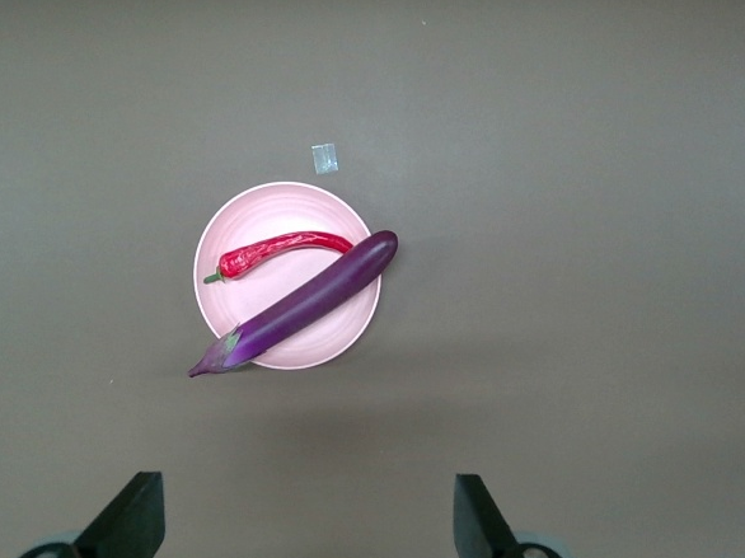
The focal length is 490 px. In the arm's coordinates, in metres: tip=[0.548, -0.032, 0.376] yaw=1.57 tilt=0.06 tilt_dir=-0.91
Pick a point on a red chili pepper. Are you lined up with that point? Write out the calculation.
Red chili pepper: at (238, 261)
Going straight down, the gripper lands at: (349, 312)
Gap right in the image ≈ -0.115 m
Gap up in the image ≈ 0.059 m
Image right, in the arm's axes = (cos(yaw), sin(yaw)) = (cos(1.57), sin(1.57)) = (0.001, 1.000)
Image up, in the arm's axes = (-sin(yaw), cos(yaw)) = (-1.000, 0.001)
Move = gap right * image right + gap up * image up = -0.115 * (0.001, 1.000) + 0.059 * (-1.000, 0.001) = (-0.059, -0.115) m
Target = tip + move = (0.548, -0.032) + (-0.059, -0.115) = (0.489, -0.147) m
Length of the move = sqrt((-0.059)^2 + (-0.115)^2) = 0.129 m
Lined up (within 0.02 m)? 0.129 >= 0.02, so no
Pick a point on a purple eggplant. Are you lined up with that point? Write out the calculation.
Purple eggplant: at (356, 270)
Going straight down, the gripper lands at: (349, 312)
Gap right in the image ≈ 0.010 m
Gap up in the image ≈ 0.048 m
Image right, in the arm's axes = (cos(yaw), sin(yaw)) = (cos(1.57), sin(1.57)) = (0.001, 1.000)
Image up, in the arm's axes = (-sin(yaw), cos(yaw)) = (-1.000, 0.001)
Move = gap right * image right + gap up * image up = 0.010 * (0.001, 1.000) + 0.048 * (-1.000, 0.001) = (-0.048, 0.010) m
Target = tip + move = (0.548, -0.032) + (-0.048, 0.010) = (0.500, -0.022) m
Length of the move = sqrt((-0.048)^2 + 0.010^2) = 0.049 m
Lined up (within 0.02 m)? 0.049 >= 0.02, so no
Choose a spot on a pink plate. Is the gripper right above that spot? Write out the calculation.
Pink plate: at (275, 209)
Going straight down, the gripper lands at: (349, 312)
Gap right in the image ≈ -0.076 m
Gap up in the image ≈ 0.113 m
Image right, in the arm's axes = (cos(yaw), sin(yaw)) = (cos(1.57), sin(1.57)) = (0.001, 1.000)
Image up, in the arm's axes = (-sin(yaw), cos(yaw)) = (-1.000, 0.001)
Move = gap right * image right + gap up * image up = -0.076 * (0.001, 1.000) + 0.113 * (-1.000, 0.001) = (-0.113, -0.076) m
Target = tip + move = (0.548, -0.032) + (-0.113, -0.076) = (0.435, -0.108) m
Length of the move = sqrt((-0.113)^2 + (-0.076)^2) = 0.136 m
Lined up (within 0.02 m)? 0.136 >= 0.02, so no
